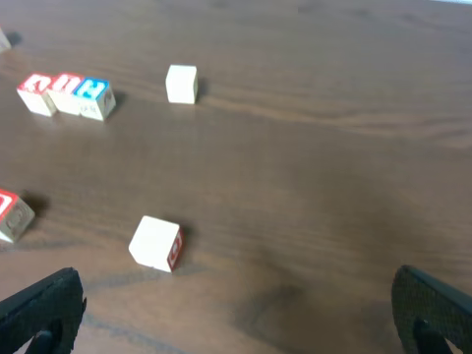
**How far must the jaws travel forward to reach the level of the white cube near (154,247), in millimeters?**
About 121 millimeters.

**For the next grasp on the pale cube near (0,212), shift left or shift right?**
Left, as far as I can tell.

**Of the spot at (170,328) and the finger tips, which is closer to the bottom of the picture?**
The spot at (170,328) is closer to the bottom edge than the finger tips.

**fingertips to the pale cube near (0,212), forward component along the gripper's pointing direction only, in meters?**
Approximately 0.142 meters.

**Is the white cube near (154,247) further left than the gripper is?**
yep

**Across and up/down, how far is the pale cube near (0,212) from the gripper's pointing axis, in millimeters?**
In the gripper's own frame, pointing the fingers straight at the pale cube near (0,212) calls for a shift of 184 millimeters left and 59 millimeters down.

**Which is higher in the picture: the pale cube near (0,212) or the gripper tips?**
The pale cube near (0,212) is higher in the picture.

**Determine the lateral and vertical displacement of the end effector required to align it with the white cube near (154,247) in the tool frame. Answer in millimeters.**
Move the gripper 58 millimeters left and 75 millimeters down.

